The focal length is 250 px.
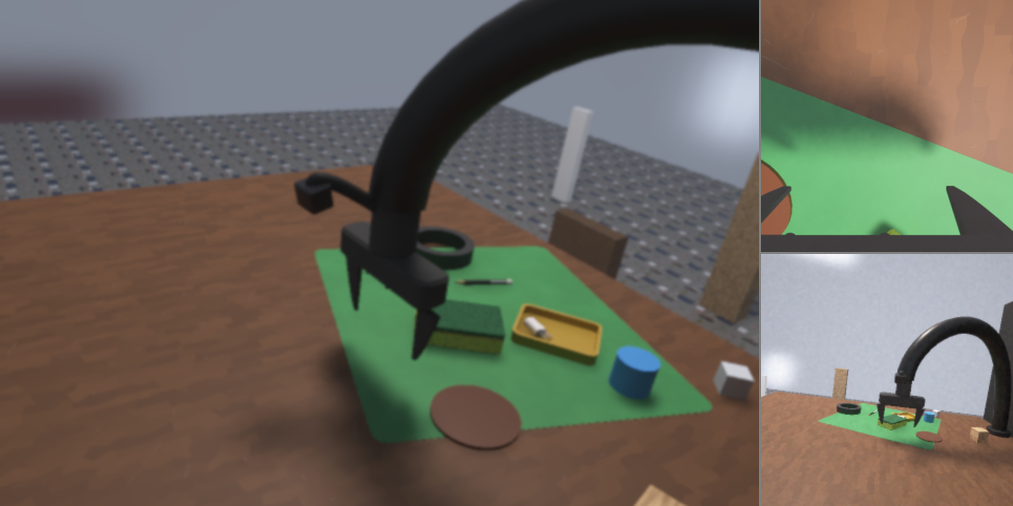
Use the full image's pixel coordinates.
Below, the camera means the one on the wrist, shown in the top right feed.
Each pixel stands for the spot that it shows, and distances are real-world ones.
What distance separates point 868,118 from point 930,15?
8.5 cm

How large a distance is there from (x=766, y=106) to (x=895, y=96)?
0.10m

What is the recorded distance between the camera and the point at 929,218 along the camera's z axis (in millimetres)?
206

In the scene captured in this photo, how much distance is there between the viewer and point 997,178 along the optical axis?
19.3 cm

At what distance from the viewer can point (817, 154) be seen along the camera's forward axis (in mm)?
200

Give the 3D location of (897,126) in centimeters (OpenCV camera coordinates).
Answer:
(0.8, 0.0, 18.9)

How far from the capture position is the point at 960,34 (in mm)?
170

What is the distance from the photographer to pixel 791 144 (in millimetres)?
199

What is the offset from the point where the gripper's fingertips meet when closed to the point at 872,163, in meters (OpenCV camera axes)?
(0.001, -0.010, 0.038)

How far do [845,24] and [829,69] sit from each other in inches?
1.33

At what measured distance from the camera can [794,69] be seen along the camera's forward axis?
18.5 centimetres

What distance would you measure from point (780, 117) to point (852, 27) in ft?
0.28

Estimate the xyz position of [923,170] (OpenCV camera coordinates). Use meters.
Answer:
(0.029, 0.035, 0.196)

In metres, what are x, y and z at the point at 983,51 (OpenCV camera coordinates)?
(0.068, -0.053, 0.171)

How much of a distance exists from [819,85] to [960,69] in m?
0.10

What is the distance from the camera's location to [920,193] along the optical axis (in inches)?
7.91

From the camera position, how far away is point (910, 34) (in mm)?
173

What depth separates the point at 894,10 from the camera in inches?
6.70
